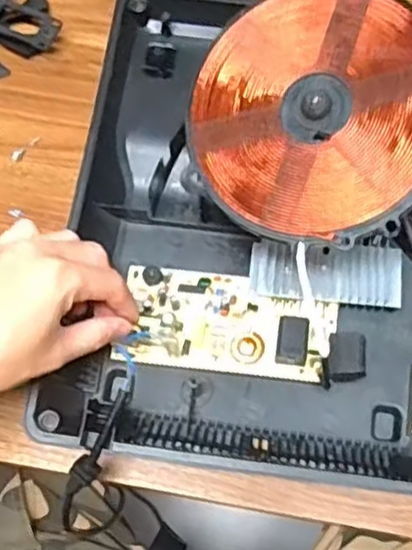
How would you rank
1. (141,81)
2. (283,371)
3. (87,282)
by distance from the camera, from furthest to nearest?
(141,81) > (283,371) > (87,282)

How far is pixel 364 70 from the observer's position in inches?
16.20

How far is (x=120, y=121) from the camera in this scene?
0.53 m

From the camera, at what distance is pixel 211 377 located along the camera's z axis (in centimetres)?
46.0

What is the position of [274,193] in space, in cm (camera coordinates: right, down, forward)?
(4.1, -4.7, 41.3)

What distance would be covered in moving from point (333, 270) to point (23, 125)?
27.4 cm

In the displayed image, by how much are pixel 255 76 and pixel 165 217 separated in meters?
0.12

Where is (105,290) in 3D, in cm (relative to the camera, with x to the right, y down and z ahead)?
(-5.9, 1.0, 41.0)

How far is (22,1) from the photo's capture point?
1.978ft

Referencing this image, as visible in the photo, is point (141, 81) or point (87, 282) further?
point (141, 81)

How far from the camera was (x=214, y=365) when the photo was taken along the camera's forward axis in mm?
449

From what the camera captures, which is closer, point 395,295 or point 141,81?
point 395,295

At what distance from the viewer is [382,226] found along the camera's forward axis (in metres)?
0.40

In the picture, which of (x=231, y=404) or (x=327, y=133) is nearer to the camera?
(x=327, y=133)

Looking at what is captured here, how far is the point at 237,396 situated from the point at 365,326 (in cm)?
10.1

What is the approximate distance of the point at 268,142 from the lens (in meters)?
0.42

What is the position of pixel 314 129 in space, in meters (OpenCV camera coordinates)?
(0.065, -0.085, 0.416)

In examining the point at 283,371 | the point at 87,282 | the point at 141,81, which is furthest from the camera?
the point at 141,81

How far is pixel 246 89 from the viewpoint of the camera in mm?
430

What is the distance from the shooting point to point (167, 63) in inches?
21.19

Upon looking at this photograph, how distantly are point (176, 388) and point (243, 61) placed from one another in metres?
0.21

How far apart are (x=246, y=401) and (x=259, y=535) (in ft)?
2.37

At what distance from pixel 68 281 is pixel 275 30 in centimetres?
19.8
